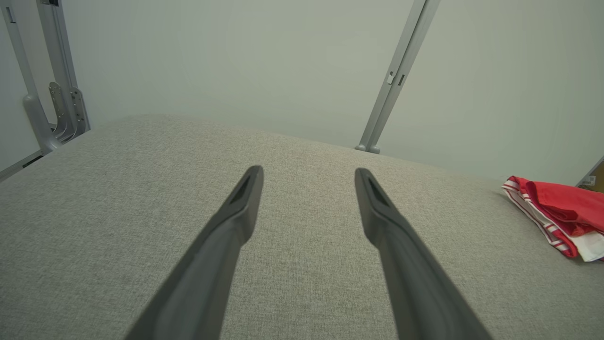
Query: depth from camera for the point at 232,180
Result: 28.5 cm.
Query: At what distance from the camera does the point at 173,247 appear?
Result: 20.3 cm.
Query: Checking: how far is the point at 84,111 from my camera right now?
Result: 63.8 cm.
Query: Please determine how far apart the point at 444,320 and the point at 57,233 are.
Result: 28.0 cm.
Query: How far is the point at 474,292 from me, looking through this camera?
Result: 22.8 cm.
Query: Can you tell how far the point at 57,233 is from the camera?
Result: 19.1 cm.
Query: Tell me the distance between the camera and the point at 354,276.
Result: 21.7 cm.
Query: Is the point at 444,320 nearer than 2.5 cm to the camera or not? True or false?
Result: False.
